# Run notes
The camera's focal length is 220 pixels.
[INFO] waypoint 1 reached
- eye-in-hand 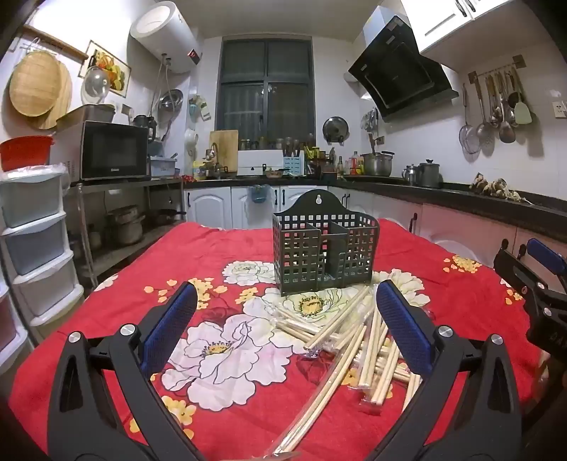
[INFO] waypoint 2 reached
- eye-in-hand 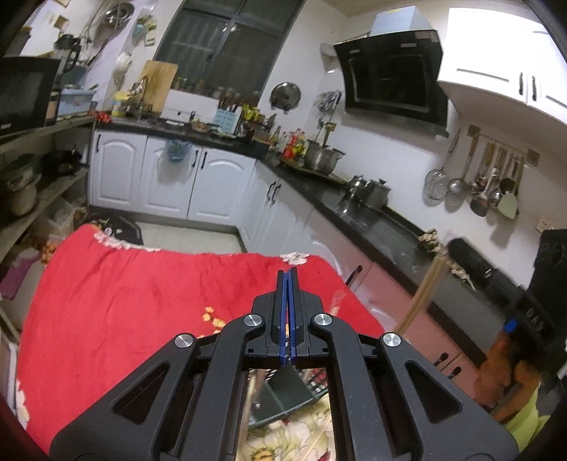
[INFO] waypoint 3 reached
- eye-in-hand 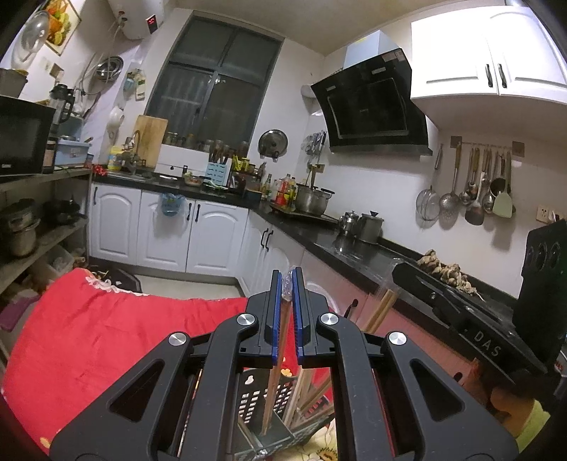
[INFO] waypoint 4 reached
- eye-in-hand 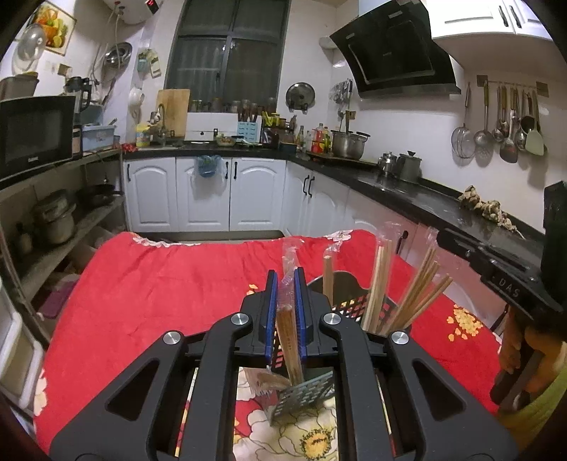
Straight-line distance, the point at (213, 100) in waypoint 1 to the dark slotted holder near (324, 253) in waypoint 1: 8 feet.
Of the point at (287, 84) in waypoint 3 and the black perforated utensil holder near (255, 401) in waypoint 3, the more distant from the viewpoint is the point at (287, 84) in waypoint 3.
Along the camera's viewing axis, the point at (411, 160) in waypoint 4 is 3 feet out.
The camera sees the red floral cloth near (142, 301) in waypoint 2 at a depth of 1 foot.
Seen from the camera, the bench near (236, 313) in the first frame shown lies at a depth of 1 foot.
